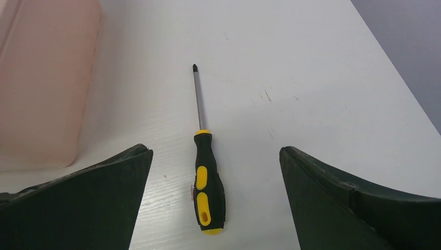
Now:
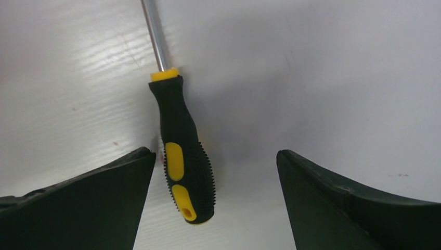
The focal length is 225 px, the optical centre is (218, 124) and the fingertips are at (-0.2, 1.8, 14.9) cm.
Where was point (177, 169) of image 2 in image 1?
[202, 181]
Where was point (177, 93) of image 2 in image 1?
[208, 141]
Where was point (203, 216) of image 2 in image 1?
[216, 222]
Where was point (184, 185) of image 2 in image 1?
[205, 192]
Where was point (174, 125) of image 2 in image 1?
[204, 157]
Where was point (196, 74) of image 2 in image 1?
[221, 138]
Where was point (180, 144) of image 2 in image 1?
[206, 166]
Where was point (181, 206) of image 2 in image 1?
[201, 210]
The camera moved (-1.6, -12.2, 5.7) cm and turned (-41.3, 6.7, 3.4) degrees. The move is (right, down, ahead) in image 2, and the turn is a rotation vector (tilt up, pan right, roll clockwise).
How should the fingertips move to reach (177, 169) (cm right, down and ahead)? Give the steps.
In image 1: (202, 181)
Lens distortion: small
Corrected for the turn = (202, 181) rotated by (41.3, -6.7, -3.4) degrees = (170, 10)
Shift in y = 10 - 169 = -159 px
Pixels from centre = 10 - 124 = -114 px
Depth = (focal length * move down - pixels from centre * move ahead) / shift = (225 * (-12.2) - (-114) * 5.7) / (-159) = (-2745 - (-649.8)) / (-159) = -2095.2 / (-159) = 13.2 cm
Right of the camera = (x - centre x) * depth / focal length = (177 - 218) * 13.2 / 225 = -2.4 cm
Down from the camera = (y - centre y) * depth / focal length = (169 - 124) * 13.2 / 225 = 2.6 cm
From the fingertips = (right, down, depth) - fingertips = (-2.4, 2.6, 13.2) - (-0.2, 1.8, 14.9) = (-2.2, 0.8, -1.7) cm
If I closed now, would that point be between the fingertips? maybe
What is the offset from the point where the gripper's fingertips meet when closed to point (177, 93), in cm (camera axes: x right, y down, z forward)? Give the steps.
In image 1: (208, 141)
Lens distortion: small
Corrected for the turn = (208, 141) rotated by (41.3, -6.7, -3.4) degrees = (170, -45)
Shift in y = -45 - 93 = -138 px
Pixels from centre = -45 - 124 = -169 px
Depth = (focal length * move down - pixels from centre * move ahead) / shift = (225 * (-12.2) - (-169) * 5.7) / (-138) = (-2745 - (-963.3)) / (-138) = -1781.7 / (-138) = 12.9 cm
Right of the camera = (x - centre x) * depth / focal length = (177 - 218) * 12.9 / 225 = -2.4 cm
Down from the camera = (y - centre y) * depth / focal length = (93 - 124) * 12.9 / 225 = -1.8 cm
From the fingertips = (right, down, depth) - fingertips = (-2.4, -1.8, 12.9) - (-0.2, 1.8, 14.9) = (-2.2, -3.6, -2.0) cm
If I closed now, would that point be between the fingertips? no
